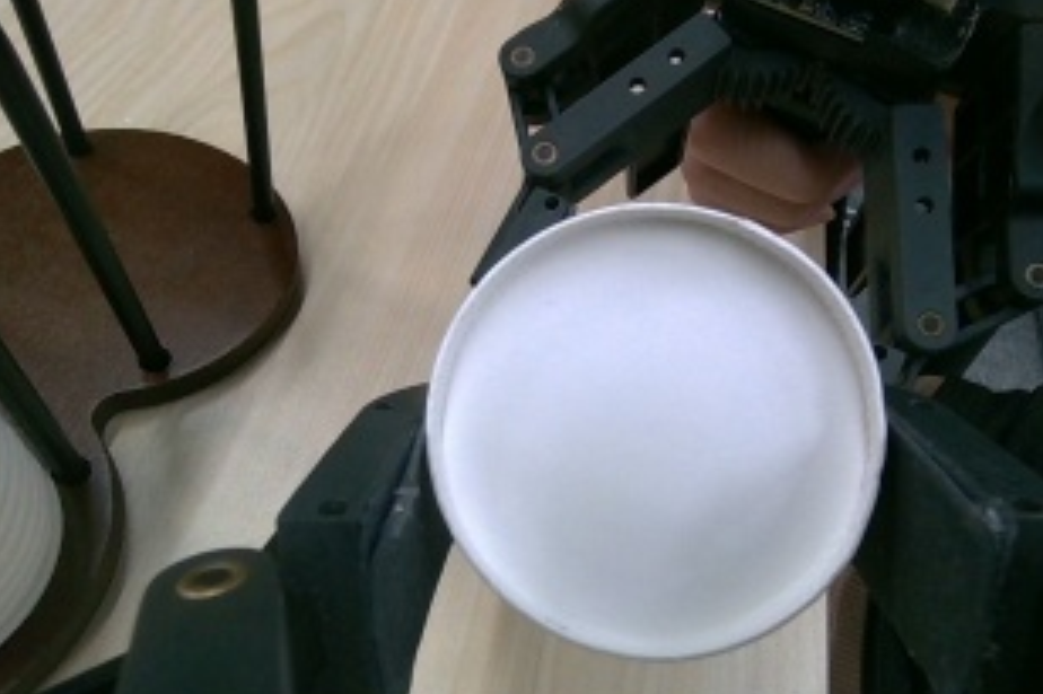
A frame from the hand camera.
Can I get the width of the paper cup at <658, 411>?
4.9cm.
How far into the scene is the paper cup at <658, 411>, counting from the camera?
7.8cm.
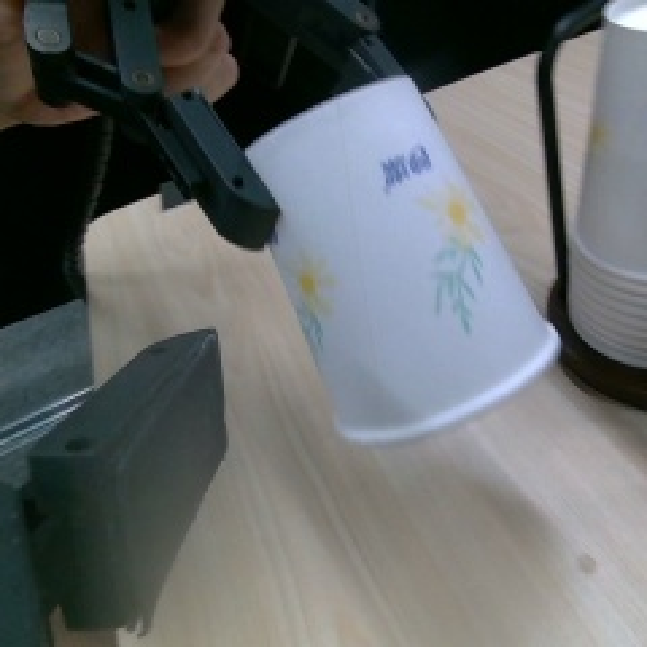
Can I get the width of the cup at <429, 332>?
5.4cm.
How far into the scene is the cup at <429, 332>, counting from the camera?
14.4cm.
